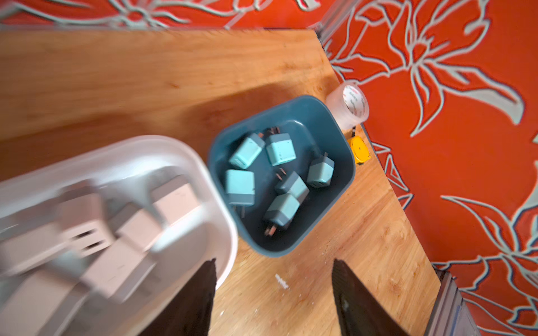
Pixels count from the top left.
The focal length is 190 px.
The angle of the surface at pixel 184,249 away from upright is 89 deg.
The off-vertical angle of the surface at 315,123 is 5 deg.
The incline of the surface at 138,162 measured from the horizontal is 78 deg.
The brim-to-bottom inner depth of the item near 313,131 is 6.5 cm.
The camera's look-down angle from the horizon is 58 deg.
